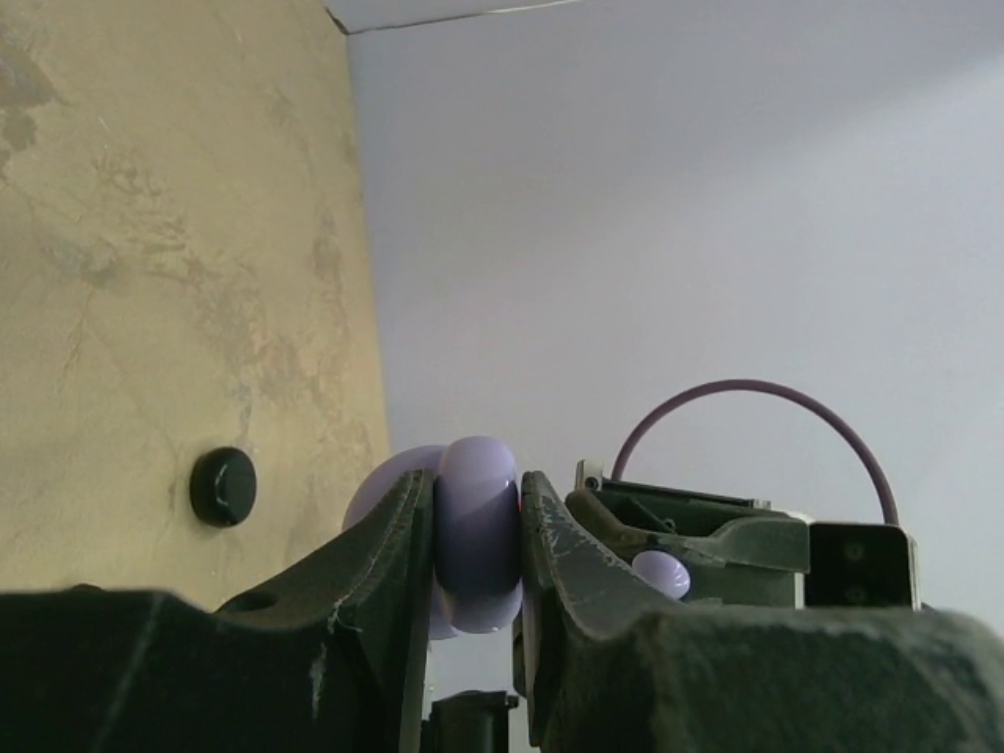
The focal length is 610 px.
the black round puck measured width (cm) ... 4.2
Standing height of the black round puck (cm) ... 1.9
